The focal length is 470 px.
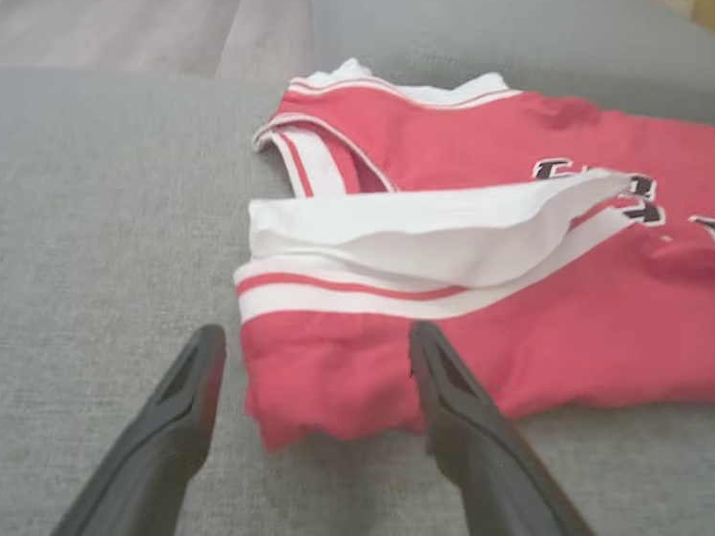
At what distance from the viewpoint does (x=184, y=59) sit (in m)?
1.210

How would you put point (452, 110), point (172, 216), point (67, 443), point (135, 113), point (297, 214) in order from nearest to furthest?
point (67, 443)
point (297, 214)
point (172, 216)
point (135, 113)
point (452, 110)

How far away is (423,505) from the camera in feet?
0.402

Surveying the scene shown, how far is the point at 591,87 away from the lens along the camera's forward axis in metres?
0.551

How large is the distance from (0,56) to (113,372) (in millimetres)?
1349

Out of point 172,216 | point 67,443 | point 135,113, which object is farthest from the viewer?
point 135,113

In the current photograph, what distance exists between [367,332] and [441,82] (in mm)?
458

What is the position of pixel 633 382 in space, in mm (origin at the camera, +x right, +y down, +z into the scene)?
(83, 35, 146)

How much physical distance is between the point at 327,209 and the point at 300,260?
2.2 centimetres

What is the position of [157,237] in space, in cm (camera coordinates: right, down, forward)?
(-8.0, -1.3, 18.0)

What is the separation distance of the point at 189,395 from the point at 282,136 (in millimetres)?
163

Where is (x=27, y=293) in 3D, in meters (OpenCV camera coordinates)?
(-0.115, 0.008, 0.152)

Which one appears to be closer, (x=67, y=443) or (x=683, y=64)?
(x=67, y=443)

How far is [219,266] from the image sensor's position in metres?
0.172

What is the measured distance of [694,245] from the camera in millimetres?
187

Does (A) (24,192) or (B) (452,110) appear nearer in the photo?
(A) (24,192)

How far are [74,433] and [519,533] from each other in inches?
4.60

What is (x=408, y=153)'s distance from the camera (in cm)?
24.3

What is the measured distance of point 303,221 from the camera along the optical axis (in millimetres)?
154

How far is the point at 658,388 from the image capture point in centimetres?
14.8

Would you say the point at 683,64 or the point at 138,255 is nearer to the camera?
the point at 138,255

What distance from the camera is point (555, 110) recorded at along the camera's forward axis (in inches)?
12.03

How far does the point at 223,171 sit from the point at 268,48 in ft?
4.223
